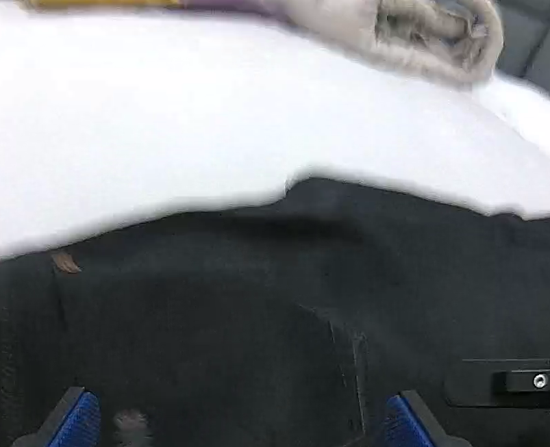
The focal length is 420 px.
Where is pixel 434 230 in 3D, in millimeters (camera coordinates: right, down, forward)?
(139, 3, 351)

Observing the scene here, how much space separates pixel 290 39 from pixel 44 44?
712mm

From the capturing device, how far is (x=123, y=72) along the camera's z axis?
1.884 feet

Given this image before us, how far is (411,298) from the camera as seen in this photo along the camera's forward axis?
0.921 ft

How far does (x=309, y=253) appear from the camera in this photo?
283 millimetres

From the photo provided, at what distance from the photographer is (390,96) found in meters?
0.855

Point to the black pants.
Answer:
(255, 333)

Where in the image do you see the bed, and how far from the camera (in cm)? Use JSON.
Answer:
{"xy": [145, 113], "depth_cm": 45.6}

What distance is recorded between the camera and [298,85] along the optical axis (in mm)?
717

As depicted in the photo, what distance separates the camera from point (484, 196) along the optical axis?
0.540m

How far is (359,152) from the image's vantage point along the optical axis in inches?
20.61

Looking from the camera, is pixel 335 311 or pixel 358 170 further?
pixel 358 170

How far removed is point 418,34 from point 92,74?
1.073 m

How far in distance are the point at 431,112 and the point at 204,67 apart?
19.52 inches

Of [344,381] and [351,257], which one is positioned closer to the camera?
[344,381]

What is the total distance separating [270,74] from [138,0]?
0.656 meters

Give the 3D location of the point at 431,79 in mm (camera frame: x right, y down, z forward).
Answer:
(510, -482, 1264)

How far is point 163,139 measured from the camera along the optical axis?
411mm

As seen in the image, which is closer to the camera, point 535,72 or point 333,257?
point 333,257
